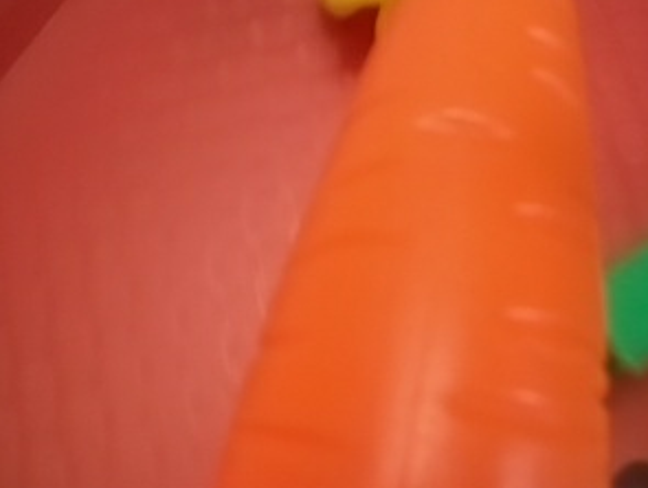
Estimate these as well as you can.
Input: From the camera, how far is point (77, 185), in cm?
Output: 14.5 cm
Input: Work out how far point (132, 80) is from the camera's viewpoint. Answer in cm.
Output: 15.0 cm
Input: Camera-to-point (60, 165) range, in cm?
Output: 14.6 cm
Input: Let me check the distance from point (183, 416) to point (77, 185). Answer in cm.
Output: 5.0 cm
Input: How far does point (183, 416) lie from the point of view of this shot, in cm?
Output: 13.5 cm
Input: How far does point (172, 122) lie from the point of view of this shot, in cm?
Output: 14.8 cm
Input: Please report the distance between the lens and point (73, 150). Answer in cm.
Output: 14.7 cm
